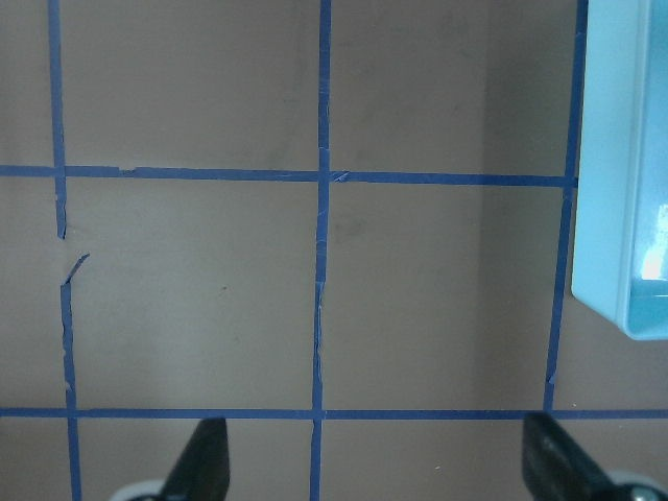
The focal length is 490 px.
Say the depth of the teal bin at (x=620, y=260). Measure in m. No need to be exact.
0.40
To aim straight at the teal bin, how far up or down in the end effector's frame should the gripper travel? Measure in m. No need to be exact.
0.02 up
To center the gripper on the teal bin, go left or right?
right
